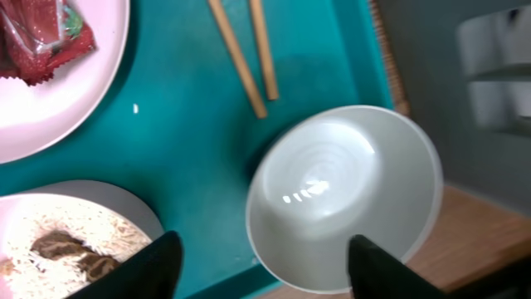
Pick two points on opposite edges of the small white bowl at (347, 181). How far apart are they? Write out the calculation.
True size ≈ 11.9 cm
Opposite edges: (251, 245), (434, 149)
Size in pixels = √((434 - 251)² + (245 - 149)²) = 207 px
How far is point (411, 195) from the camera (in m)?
0.18
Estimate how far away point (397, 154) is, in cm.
17.4
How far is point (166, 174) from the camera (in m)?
0.18
